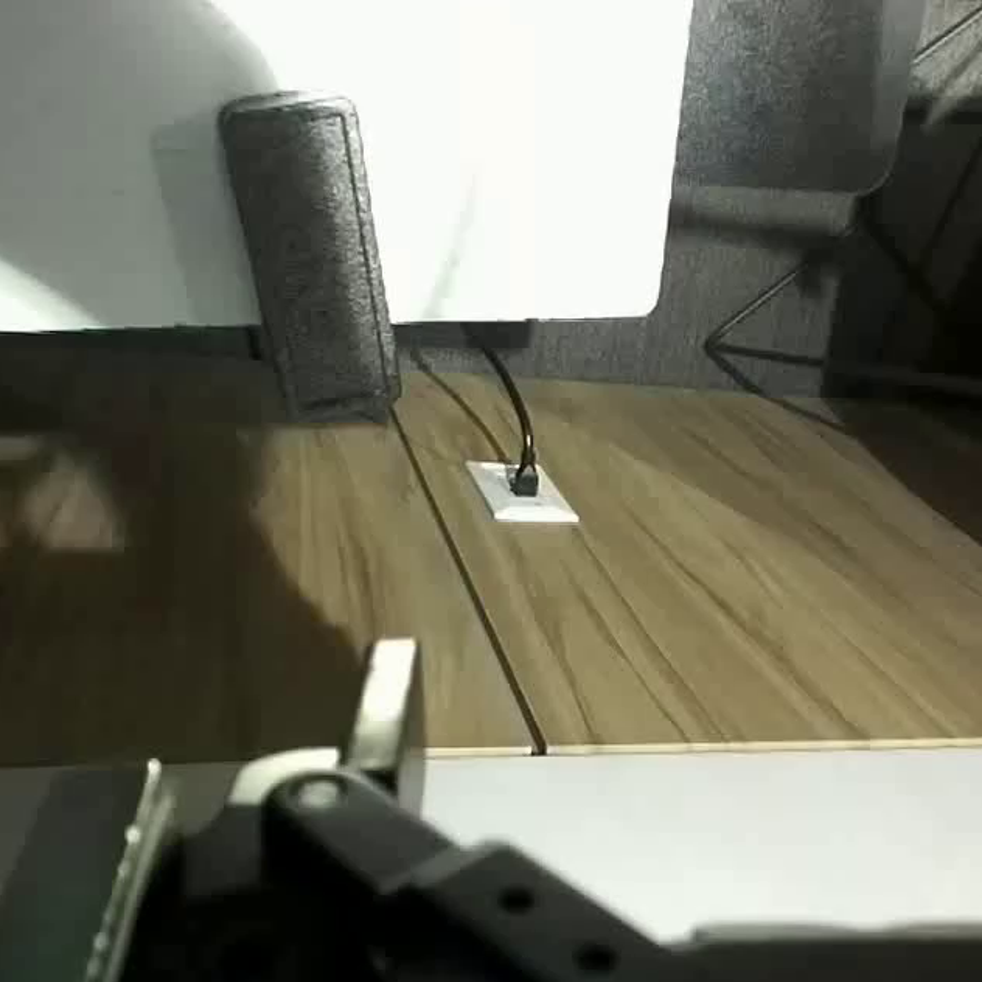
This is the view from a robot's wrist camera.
(1) A vertical partition drawn in the image halfway between the plugged-in white outlet located at column 516, row 510 and the dark grey eraser block located at column 289, row 129 splits the picture in two. Which part holds the plugged-in white outlet located at column 516, row 510: left or right?
Solution: right
(2) Seen through the back of a slide of this image, which side holds the dark grey eraser block located at column 289, row 129, right or left?
Solution: right
(3) Which of the white platform located at column 516, row 90 or the plugged-in white outlet located at column 516, row 510 would a ball rolled straight from the camera at constant speed hit first, if aimed at each in turn?
Solution: the white platform
